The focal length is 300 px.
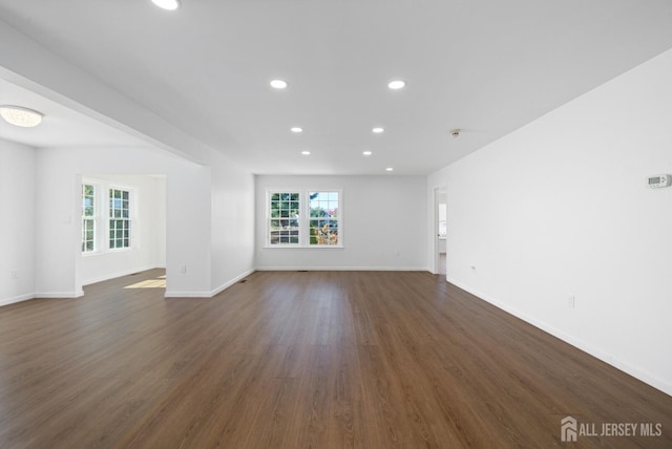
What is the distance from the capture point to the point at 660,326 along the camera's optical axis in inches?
87.9

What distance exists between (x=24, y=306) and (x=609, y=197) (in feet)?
24.6

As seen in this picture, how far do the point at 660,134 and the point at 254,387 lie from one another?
11.9ft

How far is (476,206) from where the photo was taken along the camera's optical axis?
5117 mm

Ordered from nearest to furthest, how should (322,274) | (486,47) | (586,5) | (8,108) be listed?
(586,5) → (486,47) → (8,108) → (322,274)

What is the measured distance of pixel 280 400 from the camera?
2129 mm

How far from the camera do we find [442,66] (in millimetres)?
2346

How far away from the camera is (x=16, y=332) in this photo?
3432mm

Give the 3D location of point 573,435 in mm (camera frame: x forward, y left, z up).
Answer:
(1773, -1418, -1262)

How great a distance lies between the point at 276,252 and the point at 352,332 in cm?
481

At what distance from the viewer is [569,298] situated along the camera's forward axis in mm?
3084

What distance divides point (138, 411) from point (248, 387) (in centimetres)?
72

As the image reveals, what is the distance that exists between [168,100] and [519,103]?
3603 mm

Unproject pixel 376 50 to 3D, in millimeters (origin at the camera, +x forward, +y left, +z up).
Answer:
(2129, -289, 1244)

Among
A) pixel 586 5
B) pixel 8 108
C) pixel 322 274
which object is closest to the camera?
pixel 586 5

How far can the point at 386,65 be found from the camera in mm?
2322

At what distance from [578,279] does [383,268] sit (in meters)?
5.05

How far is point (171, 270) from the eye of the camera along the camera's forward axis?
509 cm

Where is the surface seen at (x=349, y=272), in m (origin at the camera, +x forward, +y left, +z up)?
(7.62, -0.34, -1.22)

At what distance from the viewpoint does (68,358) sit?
279 cm

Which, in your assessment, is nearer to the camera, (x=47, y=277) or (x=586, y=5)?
(x=586, y=5)

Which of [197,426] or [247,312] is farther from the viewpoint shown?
[247,312]

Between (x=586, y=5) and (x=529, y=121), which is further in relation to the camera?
(x=529, y=121)
